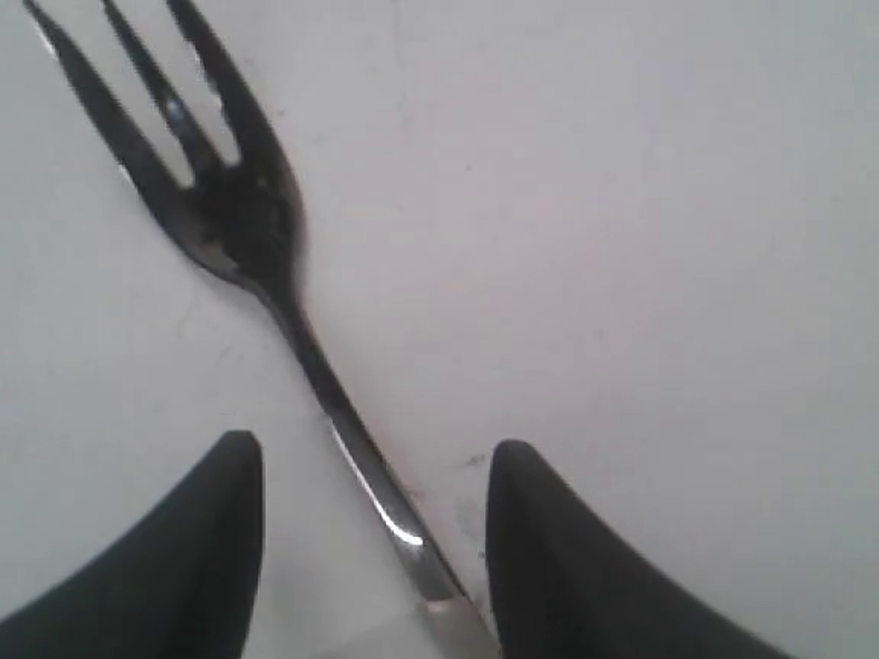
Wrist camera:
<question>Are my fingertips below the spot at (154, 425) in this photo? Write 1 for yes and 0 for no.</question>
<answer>1</answer>
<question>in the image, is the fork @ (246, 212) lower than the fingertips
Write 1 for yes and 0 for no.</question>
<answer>0</answer>
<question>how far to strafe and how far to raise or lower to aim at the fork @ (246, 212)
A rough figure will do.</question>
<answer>Left 23 millimetres and up 46 millimetres</answer>
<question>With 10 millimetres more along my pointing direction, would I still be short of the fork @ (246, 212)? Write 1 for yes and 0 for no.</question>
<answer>1</answer>
